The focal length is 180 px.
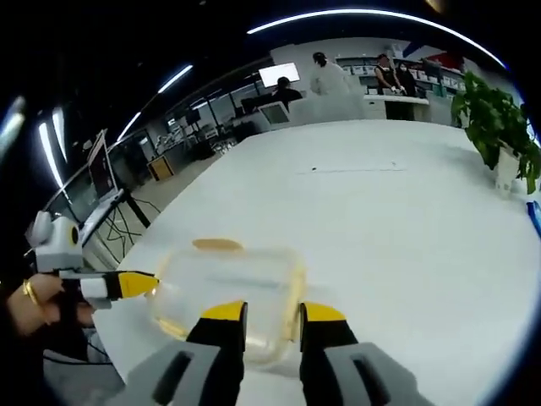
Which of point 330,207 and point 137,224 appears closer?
point 330,207

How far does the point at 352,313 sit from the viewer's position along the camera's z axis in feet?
0.515

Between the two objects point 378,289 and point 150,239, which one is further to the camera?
point 150,239

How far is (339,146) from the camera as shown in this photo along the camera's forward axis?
521mm

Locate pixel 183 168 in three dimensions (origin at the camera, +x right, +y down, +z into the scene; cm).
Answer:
(-222.9, -119.1, 398.5)

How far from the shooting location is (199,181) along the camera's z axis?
64.2 cm

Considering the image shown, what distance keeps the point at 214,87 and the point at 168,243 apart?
4.699m

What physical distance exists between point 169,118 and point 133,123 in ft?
3.955

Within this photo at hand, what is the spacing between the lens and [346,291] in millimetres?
181

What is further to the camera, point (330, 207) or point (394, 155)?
point (394, 155)

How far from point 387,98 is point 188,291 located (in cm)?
265.2

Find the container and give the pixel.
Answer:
(226, 292)

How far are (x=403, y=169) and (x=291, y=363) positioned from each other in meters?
0.437

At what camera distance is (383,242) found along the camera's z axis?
21.2 cm

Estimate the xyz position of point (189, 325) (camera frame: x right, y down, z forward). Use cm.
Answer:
(-11.1, 14.9, 19.0)

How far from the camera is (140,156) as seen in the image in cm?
411.2

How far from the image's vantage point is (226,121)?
3.857 metres

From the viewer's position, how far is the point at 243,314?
0.087 meters
